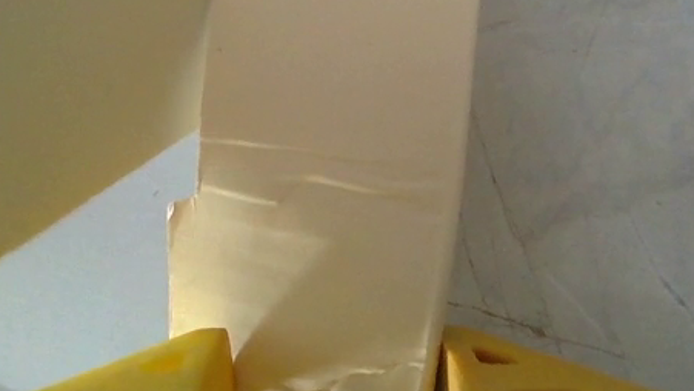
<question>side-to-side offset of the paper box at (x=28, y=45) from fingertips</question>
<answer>Left by 3.6 cm.</answer>
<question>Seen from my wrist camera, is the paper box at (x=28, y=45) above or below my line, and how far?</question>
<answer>Up by 5.0 cm.</answer>
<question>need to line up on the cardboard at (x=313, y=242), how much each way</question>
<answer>Left by 0.2 cm and up by 2.1 cm.</answer>
